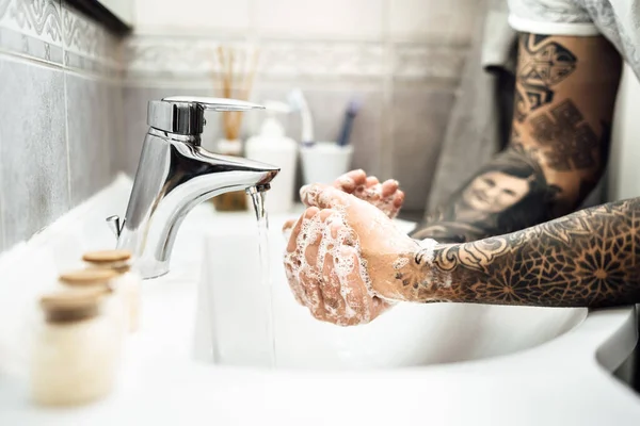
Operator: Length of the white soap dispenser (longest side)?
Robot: I'd guess 0.5 feet.
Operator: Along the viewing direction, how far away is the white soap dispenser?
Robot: It's roughly 4.6 feet from the lens.
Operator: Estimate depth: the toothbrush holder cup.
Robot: It's about 4.7 feet away.
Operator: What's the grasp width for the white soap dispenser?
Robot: Maybe 0.2 feet.
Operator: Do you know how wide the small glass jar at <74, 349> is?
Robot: Just about 0.2 feet.
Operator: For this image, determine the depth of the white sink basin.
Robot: About 3.8 feet.
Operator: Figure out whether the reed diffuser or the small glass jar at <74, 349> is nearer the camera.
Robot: Should be the small glass jar.
